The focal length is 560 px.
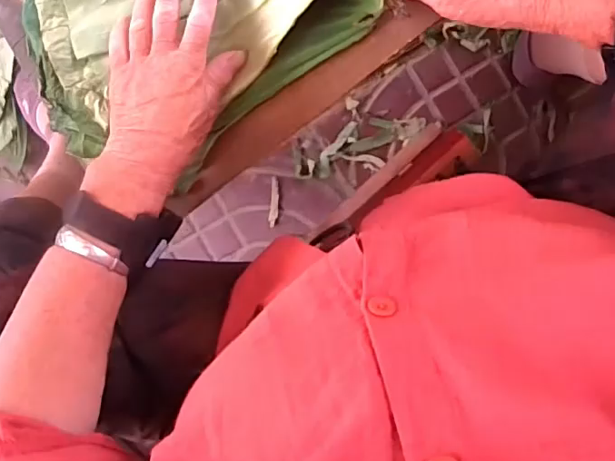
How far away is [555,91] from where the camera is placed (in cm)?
64.2

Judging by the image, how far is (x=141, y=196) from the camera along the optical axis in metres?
0.353

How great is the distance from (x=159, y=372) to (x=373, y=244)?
0.202m

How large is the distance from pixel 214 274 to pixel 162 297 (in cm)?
4.4

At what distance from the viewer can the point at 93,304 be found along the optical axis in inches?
13.23

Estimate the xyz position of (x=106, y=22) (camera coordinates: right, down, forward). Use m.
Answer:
(-0.167, -0.165, 0.413)

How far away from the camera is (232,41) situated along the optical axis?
0.402 meters

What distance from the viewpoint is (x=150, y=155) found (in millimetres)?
357

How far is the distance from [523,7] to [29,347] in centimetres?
35.3

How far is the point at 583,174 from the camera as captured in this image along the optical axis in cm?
37.0

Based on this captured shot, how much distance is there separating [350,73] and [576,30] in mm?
185

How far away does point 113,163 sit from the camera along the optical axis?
1.163 ft

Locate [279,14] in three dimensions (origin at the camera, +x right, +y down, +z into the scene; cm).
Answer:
(-2.0, -15.3, 37.6)

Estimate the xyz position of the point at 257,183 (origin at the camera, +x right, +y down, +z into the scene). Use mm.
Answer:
(-66, -61, 735)

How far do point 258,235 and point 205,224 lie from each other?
0.075 m

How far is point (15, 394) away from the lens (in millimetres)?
307

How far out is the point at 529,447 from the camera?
203mm
